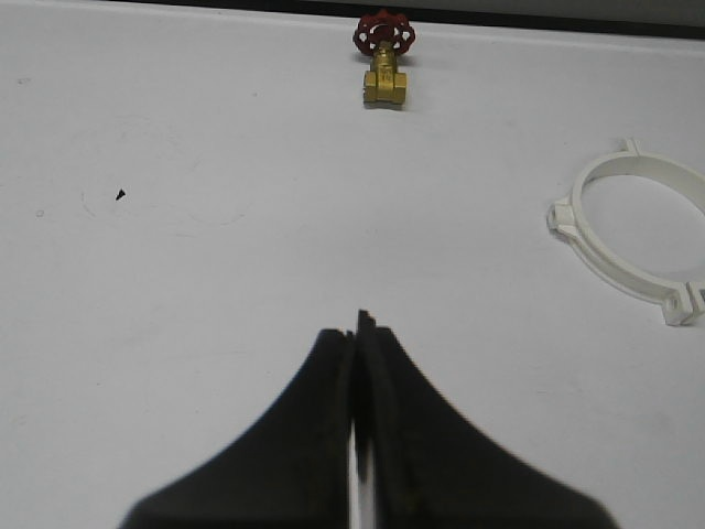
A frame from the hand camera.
21cm — is the red handwheel closer than that to the camera? (yes/no) -> No
Tell me how far into the scene the spot at pixel 144,274 sits, measured from the camera. I need it in centimetres. -> 34.6cm
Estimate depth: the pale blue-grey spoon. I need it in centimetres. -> Not in view
Report the point-to-point distance between the spot at pixel 686,341 and the spot at pixel 622,77. I need it in centimetres. -> 26.5cm
